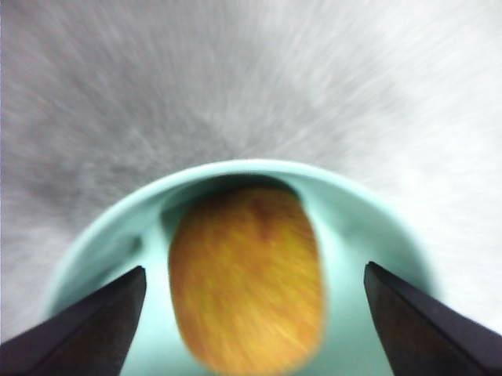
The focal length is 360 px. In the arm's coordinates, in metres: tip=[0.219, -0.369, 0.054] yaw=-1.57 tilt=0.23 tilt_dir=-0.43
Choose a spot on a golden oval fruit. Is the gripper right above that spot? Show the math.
Golden oval fruit: at (247, 274)
Spot straight below the gripper: (259, 273)
Error right in the image: about -0.004 m
Error up in the image: about 0.003 m
Image right, in the arm's axes = (cos(yaw), sin(yaw)) = (cos(-1.57), sin(-1.57)) = (0.001, -1.000)
Image up, in the arm's axes = (-sin(yaw), cos(yaw)) = (1.000, 0.001)
Move = error right * image right + error up * image up = -0.004 * (0.001, -1.000) + 0.003 * (1.000, 0.001) = (0.003, 0.004) m
New position = tip + move = (0.219, -0.369) + (0.003, 0.004) = (0.222, -0.365) m
Length of the move = sqrt(0.003^2 + 0.004^2) = 0.005 m
Lined up (within 0.02 m)? 0.005 < 0.02, so yes
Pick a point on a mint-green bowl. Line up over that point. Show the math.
Mint-green bowl: at (369, 227)
Spot straight below the gripper: (259, 273)
Error right in the image: about 0.051 m
Error up in the image: about 0.007 m
Image right, in the arm's axes = (cos(yaw), sin(yaw)) = (cos(-1.57), sin(-1.57)) = (0.001, -1.000)
Image up, in the arm's axes = (-sin(yaw), cos(yaw)) = (1.000, 0.001)
Move = error right * image right + error up * image up = 0.051 * (0.001, -1.000) + 0.007 * (1.000, 0.001) = (0.007, -0.051) m
New position = tip + move = (0.219, -0.369) + (0.007, -0.051) = (0.226, -0.420) m
Length of the move = sqrt(0.007^2 + (-0.051)^2) = 0.051 m
Lined up already (within 0.02 m)? 0.051 >= 0.02, so no
